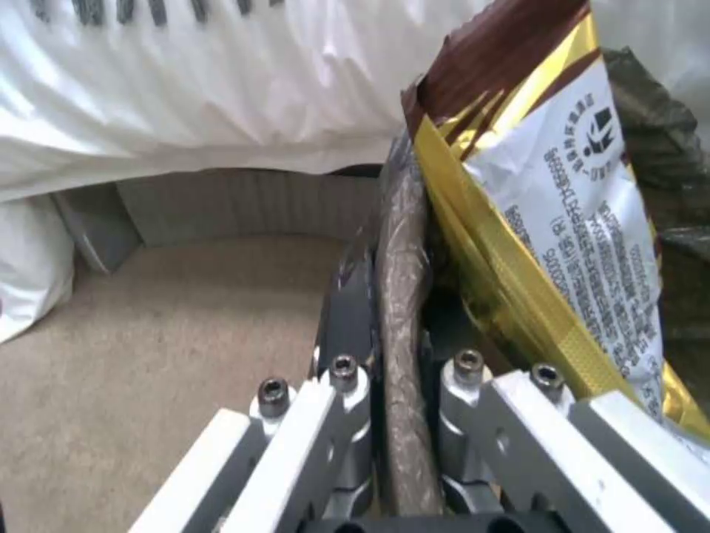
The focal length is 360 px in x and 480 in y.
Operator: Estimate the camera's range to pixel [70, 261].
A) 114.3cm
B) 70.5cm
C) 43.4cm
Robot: B
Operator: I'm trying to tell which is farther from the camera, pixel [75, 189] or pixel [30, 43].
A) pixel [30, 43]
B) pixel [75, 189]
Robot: B
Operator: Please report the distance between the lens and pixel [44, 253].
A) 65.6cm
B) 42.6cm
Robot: A
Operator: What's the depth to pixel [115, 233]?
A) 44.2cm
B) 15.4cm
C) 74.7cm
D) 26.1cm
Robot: C
